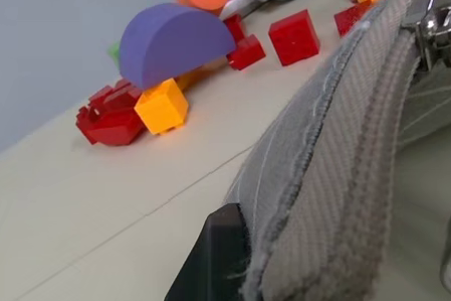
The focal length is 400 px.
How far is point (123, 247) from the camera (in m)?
0.237
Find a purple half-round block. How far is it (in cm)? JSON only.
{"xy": [172, 38], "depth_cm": 32.5}
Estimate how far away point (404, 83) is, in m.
0.062
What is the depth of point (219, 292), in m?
0.065
